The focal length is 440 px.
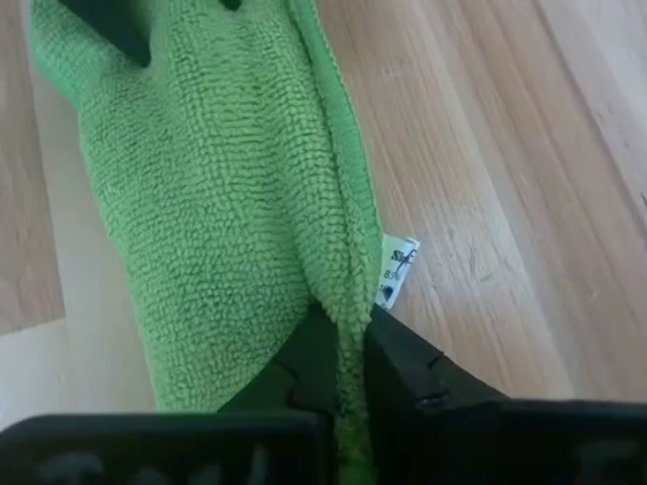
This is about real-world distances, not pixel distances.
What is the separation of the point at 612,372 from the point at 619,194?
4.8 centimetres

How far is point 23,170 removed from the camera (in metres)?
0.134

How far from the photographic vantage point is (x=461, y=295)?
0.121 m

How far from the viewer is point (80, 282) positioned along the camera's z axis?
0.126 metres

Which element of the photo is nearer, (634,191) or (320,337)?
(320,337)

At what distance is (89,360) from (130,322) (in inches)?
0.63

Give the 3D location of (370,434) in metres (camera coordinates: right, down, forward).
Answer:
(0.009, 0.040, 0.091)

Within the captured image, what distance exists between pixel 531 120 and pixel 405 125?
36 mm

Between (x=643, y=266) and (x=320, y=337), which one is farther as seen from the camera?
(x=643, y=266)

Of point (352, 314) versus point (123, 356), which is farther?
point (123, 356)

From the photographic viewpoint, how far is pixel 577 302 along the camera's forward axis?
0.120m

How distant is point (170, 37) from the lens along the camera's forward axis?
113mm

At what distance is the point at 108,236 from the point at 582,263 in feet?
0.425

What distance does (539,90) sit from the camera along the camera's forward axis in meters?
0.132

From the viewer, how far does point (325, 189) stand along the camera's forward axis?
10.2 cm

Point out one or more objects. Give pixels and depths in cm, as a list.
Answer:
- small white tag [398,270]: 12.2 cm

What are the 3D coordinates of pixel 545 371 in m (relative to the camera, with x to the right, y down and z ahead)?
(0.057, 0.033, 0.117)

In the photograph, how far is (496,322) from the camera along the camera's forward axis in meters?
0.120
